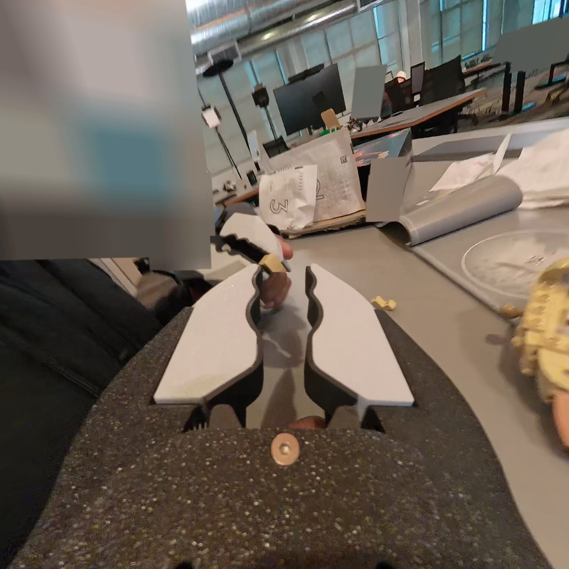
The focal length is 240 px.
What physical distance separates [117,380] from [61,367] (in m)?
0.111

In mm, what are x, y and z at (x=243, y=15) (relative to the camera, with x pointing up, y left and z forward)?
(4508, 683, 4002)

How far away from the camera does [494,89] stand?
13.965 ft

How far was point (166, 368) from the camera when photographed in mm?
70

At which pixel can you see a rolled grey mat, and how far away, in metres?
[461,209], 0.280 metres

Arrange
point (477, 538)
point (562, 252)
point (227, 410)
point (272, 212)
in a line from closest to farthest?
point (477, 538)
point (227, 410)
point (562, 252)
point (272, 212)

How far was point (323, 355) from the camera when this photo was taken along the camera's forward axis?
75 mm

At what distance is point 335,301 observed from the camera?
98mm

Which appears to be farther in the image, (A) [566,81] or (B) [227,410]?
(A) [566,81]

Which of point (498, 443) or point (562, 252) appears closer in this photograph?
point (498, 443)

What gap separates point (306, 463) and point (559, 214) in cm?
37.1

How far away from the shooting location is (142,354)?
7.4 centimetres

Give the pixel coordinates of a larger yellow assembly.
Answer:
(545, 338)

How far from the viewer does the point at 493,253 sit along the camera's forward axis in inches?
9.41

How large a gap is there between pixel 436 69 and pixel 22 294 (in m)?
3.807

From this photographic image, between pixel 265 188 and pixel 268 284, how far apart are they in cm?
32.6

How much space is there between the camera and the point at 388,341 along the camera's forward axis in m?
0.080

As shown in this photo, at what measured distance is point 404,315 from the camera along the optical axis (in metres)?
0.222

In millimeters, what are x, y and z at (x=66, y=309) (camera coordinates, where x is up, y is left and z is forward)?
(-17, 150, 164)

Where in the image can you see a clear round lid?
(511, 264)
